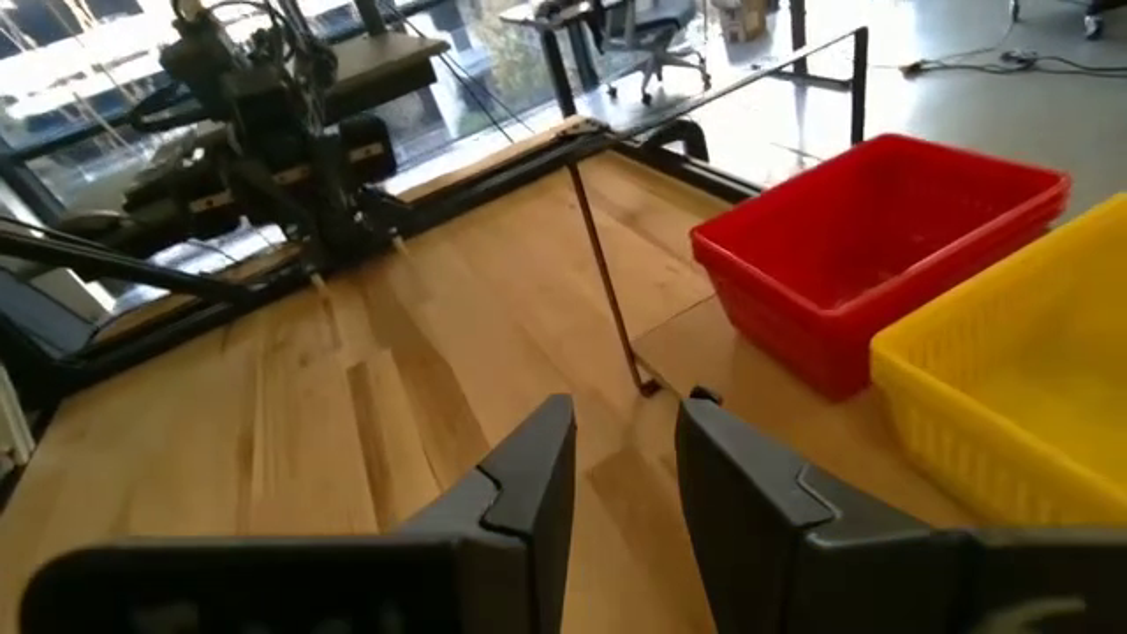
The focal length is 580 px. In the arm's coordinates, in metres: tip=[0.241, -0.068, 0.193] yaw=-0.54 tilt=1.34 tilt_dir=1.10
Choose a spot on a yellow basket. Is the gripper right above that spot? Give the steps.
Yellow basket: pixel (999, 367)
Going straight down, the gripper lands: below the picture
Offset right in the picture ≈ 0.159 m
Offset up in the picture ≈ 0.133 m
Picture right, in the arm's axes = (cos(yaw), sin(yaw)) = (cos(-0.54), sin(-0.54)) = (0.858, -0.514)
Picture up, in the arm's axes = (-sin(yaw), cos(yaw)) = (0.514, 0.858)
Move = offset right · picture right + offset up · picture up = 0.159 · (0.858, -0.514) + 0.133 · (0.514, 0.858) = (0.205, 0.032) m
New position = tip + move = (0.241, -0.068) + (0.205, 0.032) = (0.446, -0.036) m
Distance to move = √(0.205² + 0.032²) = 0.207 m
Lined up (within 0.02 m)? 0.207 ≥ 0.02, so no
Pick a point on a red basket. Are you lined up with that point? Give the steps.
Red basket: pixel (832, 254)
Going straight down, the gripper lands: below the picture
Offset right in the picture ≈ 0.125 m
Offset up in the picture ≈ 0.256 m
Picture right, in the arm's axes = (cos(yaw), sin(yaw)) = (cos(-0.54), sin(-0.54)) = (0.858, -0.514)
Picture up, in the arm's axes = (-sin(yaw), cos(yaw)) = (0.514, 0.858)
Move = offset right · picture right + offset up · picture up = 0.125 · (0.858, -0.514) + 0.256 · (0.514, 0.858) = (0.239, 0.155) m
New position = tip + move = (0.241, -0.068) + (0.239, 0.155) = (0.480, 0.087) m
Distance to move = √(0.239² + 0.155²) = 0.285 m
Lined up (within 0.02 m)? 0.285 ≥ 0.02, so no
